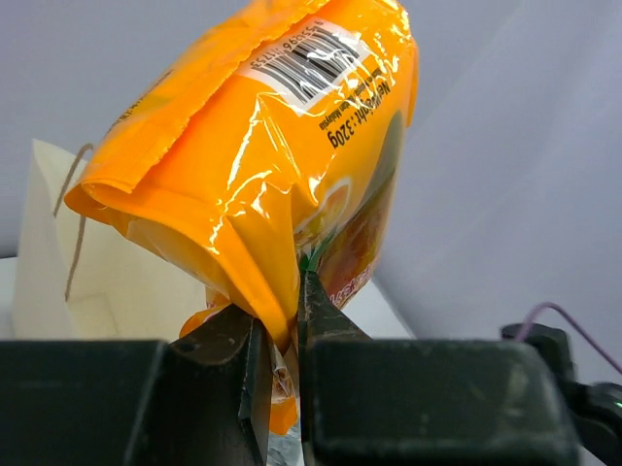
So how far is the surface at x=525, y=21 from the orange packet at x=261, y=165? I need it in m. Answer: 0.820 m
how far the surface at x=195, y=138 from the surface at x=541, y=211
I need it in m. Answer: 0.773 m
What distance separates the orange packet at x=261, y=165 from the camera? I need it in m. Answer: 0.096 m
